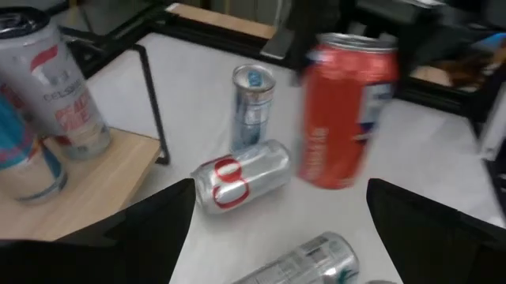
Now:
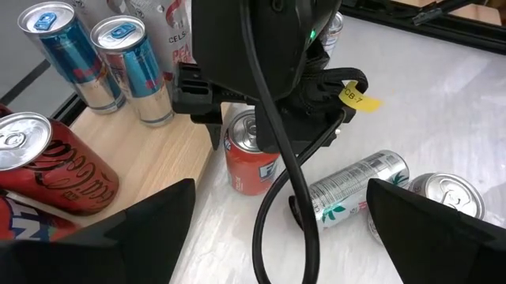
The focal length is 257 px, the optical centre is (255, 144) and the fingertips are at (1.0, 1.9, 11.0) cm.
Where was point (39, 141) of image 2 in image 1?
out of view
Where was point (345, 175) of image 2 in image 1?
[275, 273]
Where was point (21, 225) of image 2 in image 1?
out of view
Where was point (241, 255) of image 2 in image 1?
out of view
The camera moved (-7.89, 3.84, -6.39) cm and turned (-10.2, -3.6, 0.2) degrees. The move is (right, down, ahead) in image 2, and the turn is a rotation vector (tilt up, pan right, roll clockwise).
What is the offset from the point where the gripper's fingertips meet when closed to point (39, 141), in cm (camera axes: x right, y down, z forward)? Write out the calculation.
In image 1: out of view, so can't triangulate
Depth by eye: about 20.0 cm
Right of the camera: about -17.1 cm
Down from the camera: about -0.2 cm
From the fingertips = (right, down, depth) - fingertips = (-17.1, -0.2, 20.0) - (1.0, 1.9, 11.0) = (-18.1, -2.1, 9.0) cm
Would closing now pinch that exact spot? no
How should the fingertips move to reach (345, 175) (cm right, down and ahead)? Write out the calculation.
In image 1: (275, 273)
Lens distortion: small
Corrected for the turn = (275, 273) rotated by (10.2, 3.6, -0.2) degrees = (290, 220)
Disparity in x = 290 - 345 = -55 px
Pixels from centre = 290 - 255 = 35 px
Depth = (focal length * move right - pixels from centre * move ahead) / disparity = (257 * (-7.89) - 35 * (-6.39)) / (-55) = (-2027.73 - (-223.65)) / (-55) = -1804.08 / (-55) = 32.8 cm
Right of the camera = (x - centre x) * depth / focal length = (345 - 255) * 32.8 / 257 = 11.5 cm
Down from the camera = (y - centre y) * depth / focal length = (175 - 144) * 32.8 / 257 = 4.0 cm
From the fingertips = (right, down, depth) - fingertips = (11.5, 4.0, 32.8) - (1.0, 1.9, 11.0) = (10.5, 2.1, 21.8) cm
Would closing now pinch that exact spot? no
